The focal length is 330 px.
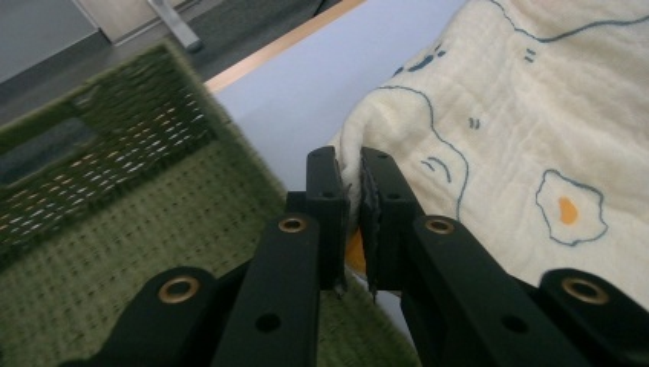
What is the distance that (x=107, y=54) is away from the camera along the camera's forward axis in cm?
139.3

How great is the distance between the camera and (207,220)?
1.013 feet

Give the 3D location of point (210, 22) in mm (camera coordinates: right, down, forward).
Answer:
(-497, -704, 1438)

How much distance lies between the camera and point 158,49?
0.845 feet

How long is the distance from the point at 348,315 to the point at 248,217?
123 mm

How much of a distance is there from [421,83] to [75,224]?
341mm

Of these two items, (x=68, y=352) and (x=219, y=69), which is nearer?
(x=68, y=352)

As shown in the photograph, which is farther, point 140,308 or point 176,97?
point 176,97

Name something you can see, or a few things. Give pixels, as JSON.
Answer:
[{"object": "cloth", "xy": [492, 138]}]

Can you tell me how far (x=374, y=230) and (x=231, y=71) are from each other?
387mm

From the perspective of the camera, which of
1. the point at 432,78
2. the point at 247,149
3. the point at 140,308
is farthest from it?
the point at 247,149

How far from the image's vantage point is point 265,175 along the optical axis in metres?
0.193

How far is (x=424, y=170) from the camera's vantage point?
0.155 m

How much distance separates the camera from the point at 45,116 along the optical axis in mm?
246

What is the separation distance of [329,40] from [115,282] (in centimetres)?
34.4

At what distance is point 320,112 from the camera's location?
35.9cm

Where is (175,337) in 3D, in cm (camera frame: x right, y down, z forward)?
(-2.3, 2.4, 5.1)

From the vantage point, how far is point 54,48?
131.6 centimetres
